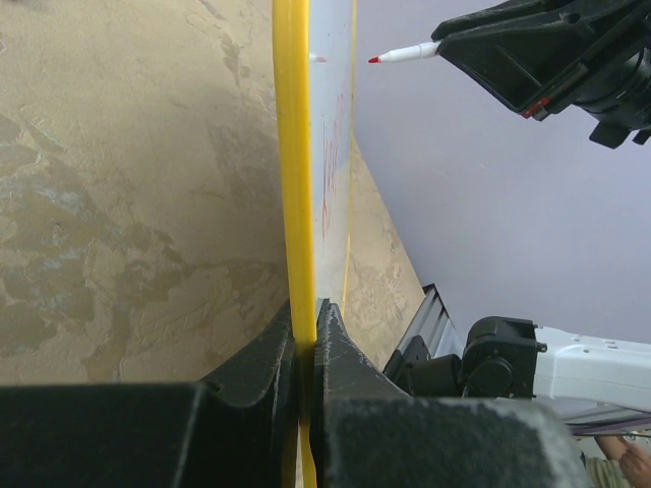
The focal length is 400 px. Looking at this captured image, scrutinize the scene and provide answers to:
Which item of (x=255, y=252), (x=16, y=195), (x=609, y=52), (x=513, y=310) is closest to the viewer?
(x=16, y=195)

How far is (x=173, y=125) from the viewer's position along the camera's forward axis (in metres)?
0.30

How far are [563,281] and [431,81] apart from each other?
0.40 meters

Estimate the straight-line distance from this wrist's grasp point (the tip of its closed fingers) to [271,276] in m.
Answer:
0.20

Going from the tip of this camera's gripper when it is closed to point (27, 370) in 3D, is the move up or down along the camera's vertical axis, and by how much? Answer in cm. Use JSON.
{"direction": "down", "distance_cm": 2.9}

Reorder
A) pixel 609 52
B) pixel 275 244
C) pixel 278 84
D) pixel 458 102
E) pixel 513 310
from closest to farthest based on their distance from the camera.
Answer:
pixel 278 84 → pixel 609 52 → pixel 275 244 → pixel 458 102 → pixel 513 310

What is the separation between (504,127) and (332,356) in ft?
2.09

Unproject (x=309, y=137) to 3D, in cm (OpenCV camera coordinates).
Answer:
(-0.4, -2.2, 7.8)

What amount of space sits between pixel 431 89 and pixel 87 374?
0.64 meters

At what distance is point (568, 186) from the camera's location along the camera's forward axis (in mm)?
618

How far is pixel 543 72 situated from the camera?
0.27m

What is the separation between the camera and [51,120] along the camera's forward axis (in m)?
0.22

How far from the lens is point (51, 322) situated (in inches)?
7.22

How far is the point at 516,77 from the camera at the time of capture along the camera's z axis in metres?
0.27

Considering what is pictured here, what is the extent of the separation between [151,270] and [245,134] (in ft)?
0.65

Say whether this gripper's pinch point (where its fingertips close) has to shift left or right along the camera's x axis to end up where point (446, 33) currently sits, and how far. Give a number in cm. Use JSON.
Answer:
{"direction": "right", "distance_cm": 8.5}

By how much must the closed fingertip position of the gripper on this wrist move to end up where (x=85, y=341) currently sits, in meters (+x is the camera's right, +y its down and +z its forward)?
(-0.113, 0.022, 0.045)

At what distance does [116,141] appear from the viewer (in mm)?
254

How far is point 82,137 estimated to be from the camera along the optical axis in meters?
0.23

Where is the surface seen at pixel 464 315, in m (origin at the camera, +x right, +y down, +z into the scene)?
(0.246, 0.127, 0.735)

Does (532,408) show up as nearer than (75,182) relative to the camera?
Yes

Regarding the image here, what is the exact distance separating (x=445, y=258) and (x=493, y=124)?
0.24 meters

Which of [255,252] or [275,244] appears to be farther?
[275,244]

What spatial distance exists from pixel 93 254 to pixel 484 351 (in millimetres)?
348

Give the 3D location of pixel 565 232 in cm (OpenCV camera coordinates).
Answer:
(37.7, -2.4, 63.7)

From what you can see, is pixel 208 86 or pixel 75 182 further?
pixel 208 86

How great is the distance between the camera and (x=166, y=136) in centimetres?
29.4
